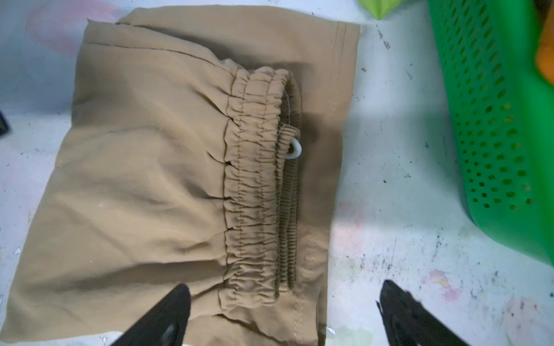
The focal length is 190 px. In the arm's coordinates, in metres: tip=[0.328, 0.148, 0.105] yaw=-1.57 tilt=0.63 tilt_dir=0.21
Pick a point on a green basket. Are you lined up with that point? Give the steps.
Green basket: at (491, 134)
Where the gripper would land if lowered straight down: (292, 254)
Offset right in the picture ≈ 0.134 m
Offset up in the picture ≈ 0.080 m
Picture right, in the arm's axes = (cos(yaw), sin(yaw)) = (cos(-1.57), sin(-1.57)) = (0.001, -1.000)
Picture up, in the arm's axes = (-sin(yaw), cos(yaw)) = (1.000, 0.001)
Move = offset right × picture right + offset up × picture up = 0.134 × (0.001, -1.000) + 0.080 × (1.000, 0.001) = (0.080, -0.134) m
Goal = tip + move = (0.328, 0.148) + (0.080, -0.134) = (0.408, 0.014) m
Distance to move = √(0.080² + (-0.134)²) = 0.156 m
Lined up (within 0.02 m)? 0.156 ≥ 0.02, so no
